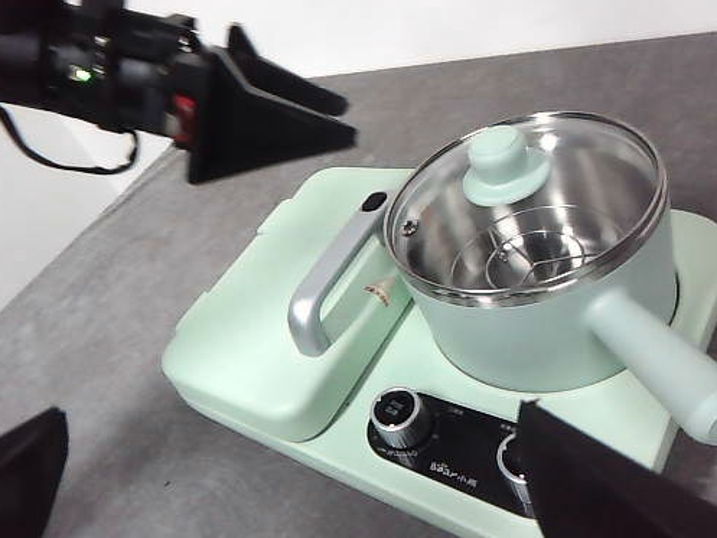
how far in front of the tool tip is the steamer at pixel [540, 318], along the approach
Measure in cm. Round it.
About 20 cm.
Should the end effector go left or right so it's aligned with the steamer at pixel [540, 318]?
That's right.
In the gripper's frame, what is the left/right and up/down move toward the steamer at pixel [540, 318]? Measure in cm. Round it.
It's 13 cm right and 7 cm down in the gripper's frame.
